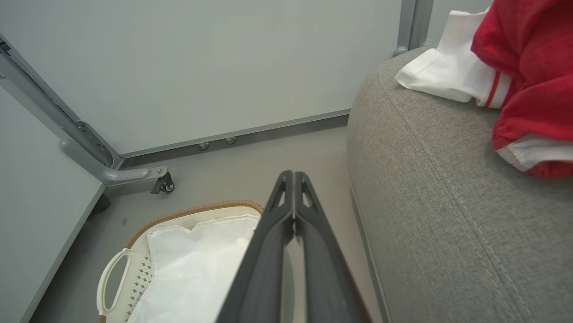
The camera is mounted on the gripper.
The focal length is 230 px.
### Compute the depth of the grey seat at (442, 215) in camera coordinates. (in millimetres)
184 millimetres.

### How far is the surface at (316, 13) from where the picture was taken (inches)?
20.0 inches.

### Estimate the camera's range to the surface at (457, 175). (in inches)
7.3 inches.

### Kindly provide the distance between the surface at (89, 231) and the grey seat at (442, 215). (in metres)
0.911 metres.

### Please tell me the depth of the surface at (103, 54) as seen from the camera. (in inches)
21.5 inches.

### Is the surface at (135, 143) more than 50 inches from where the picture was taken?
No.

